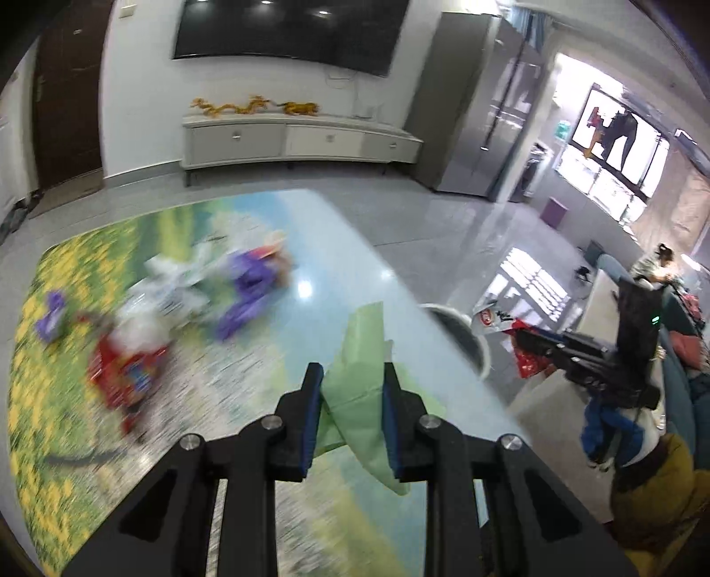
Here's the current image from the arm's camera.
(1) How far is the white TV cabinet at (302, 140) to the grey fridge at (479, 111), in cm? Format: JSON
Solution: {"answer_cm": 139.3}
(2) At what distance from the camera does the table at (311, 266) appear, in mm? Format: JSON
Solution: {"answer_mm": 365}
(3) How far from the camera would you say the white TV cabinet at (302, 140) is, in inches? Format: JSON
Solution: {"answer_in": 60.5}
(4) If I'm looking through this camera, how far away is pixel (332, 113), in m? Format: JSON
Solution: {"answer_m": 1.735}
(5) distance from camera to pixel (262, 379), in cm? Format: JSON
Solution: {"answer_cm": 24.1}
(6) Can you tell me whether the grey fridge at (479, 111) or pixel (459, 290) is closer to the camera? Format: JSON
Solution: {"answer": "pixel (459, 290)"}
